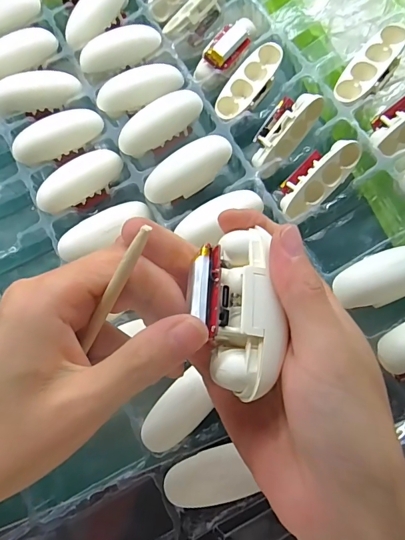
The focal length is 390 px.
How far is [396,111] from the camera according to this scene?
25.6cm

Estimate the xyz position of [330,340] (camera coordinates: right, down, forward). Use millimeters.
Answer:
(44, 24, 133)

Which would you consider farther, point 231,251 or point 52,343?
point 231,251

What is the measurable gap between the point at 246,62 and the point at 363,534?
0.288m

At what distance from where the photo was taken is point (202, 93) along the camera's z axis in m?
0.293

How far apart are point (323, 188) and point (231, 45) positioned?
13.0 centimetres

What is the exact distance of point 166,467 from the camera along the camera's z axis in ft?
0.737

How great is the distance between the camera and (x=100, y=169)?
28.3 cm

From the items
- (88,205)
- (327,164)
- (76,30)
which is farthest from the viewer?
(76,30)

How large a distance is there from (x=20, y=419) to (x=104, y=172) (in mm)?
199

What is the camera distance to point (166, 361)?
13.3cm

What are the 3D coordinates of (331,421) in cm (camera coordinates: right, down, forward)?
(4.2, 5.0, 12.9)

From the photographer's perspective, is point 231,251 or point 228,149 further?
point 228,149

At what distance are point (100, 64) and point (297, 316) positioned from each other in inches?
10.99

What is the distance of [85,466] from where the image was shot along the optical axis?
0.810 ft

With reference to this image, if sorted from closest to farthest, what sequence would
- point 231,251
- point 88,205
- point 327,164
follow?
1. point 231,251
2. point 327,164
3. point 88,205

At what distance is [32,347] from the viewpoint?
129 millimetres

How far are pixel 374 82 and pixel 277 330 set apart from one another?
206 mm

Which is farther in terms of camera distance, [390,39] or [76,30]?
[76,30]

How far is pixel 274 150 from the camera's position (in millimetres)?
275

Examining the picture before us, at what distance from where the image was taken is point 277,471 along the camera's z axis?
150 mm

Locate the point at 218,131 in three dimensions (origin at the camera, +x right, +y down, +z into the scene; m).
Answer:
(0.012, -0.099, 0.281)

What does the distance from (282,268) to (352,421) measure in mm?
56
